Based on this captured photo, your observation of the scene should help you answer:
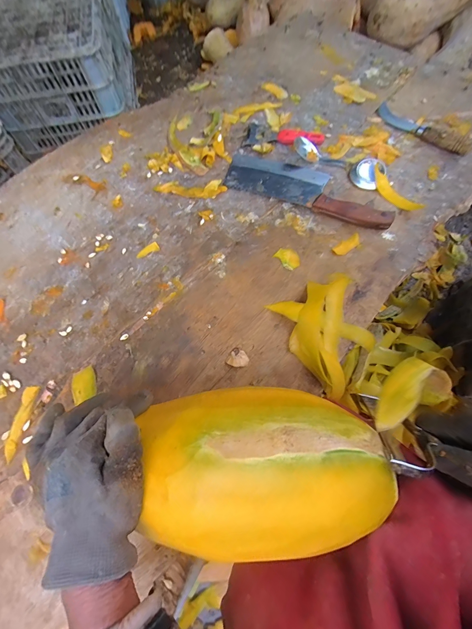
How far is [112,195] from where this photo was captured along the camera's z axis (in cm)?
47.7

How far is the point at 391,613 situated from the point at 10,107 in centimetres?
105.4

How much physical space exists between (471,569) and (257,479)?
0.517 feet

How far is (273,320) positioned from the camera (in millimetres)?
404

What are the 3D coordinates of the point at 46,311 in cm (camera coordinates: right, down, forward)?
(-27.7, -0.4, 40.7)

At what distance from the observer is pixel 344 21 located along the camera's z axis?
66.1 centimetres

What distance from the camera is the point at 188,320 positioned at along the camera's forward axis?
404mm

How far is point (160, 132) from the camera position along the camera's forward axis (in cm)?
51.9

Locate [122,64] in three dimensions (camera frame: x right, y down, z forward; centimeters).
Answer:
(-31.9, -70.4, 78.4)

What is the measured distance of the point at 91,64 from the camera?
609 millimetres

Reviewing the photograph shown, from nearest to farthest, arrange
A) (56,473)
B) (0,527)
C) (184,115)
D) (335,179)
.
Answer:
(56,473) → (0,527) → (335,179) → (184,115)

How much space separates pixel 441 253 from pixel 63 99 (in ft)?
3.169

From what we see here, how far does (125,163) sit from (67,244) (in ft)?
0.590

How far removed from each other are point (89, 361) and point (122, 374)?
0.169 ft

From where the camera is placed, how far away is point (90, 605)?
0.184 m

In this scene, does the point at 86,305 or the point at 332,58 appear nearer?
the point at 86,305

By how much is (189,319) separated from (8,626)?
1.214 ft

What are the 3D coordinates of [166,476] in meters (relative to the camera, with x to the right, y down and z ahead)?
(-0.053, 0.122, 0.210)

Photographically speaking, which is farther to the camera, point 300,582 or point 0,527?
point 0,527

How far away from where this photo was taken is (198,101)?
541 millimetres

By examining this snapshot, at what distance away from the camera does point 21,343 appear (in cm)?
38.9

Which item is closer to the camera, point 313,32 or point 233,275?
point 233,275

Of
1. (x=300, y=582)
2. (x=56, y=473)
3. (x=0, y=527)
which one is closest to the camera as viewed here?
(x=56, y=473)
